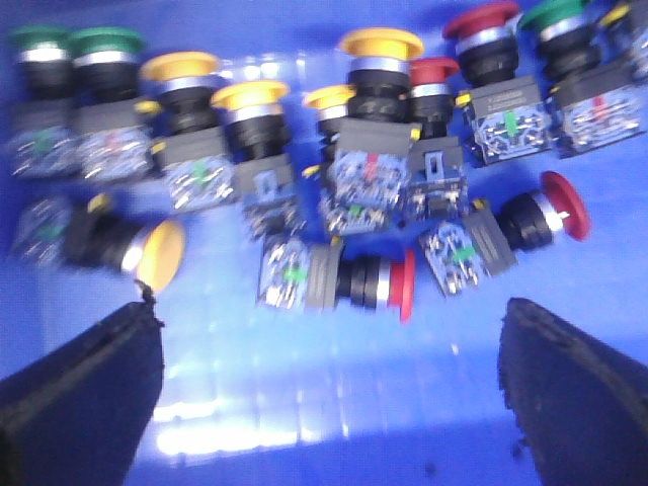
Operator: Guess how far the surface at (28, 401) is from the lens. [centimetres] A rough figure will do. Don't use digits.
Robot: Seven centimetres
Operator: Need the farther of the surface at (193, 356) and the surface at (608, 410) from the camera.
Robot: The surface at (193, 356)
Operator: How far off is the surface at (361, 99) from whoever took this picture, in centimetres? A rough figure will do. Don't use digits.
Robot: Twenty-three centimetres
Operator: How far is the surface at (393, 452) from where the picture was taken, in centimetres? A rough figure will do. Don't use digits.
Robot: Twenty-seven centimetres
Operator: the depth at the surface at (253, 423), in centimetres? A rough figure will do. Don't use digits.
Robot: Twenty-seven centimetres
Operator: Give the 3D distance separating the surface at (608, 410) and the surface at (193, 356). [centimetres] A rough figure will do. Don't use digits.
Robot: Twenty-three centimetres
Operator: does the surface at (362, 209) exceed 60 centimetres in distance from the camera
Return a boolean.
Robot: False
